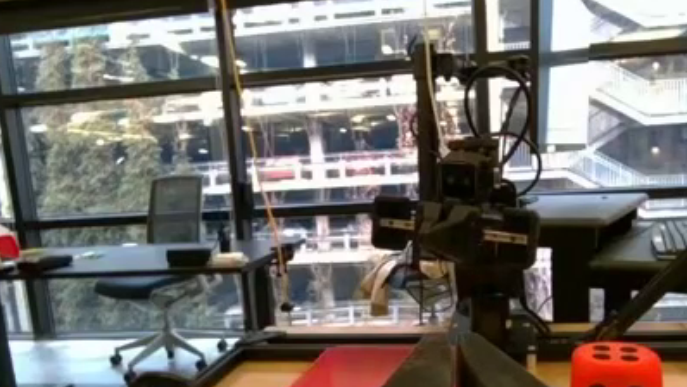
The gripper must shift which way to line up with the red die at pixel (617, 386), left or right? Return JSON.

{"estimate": "right"}

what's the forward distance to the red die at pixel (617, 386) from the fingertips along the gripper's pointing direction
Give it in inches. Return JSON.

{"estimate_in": 11.0}

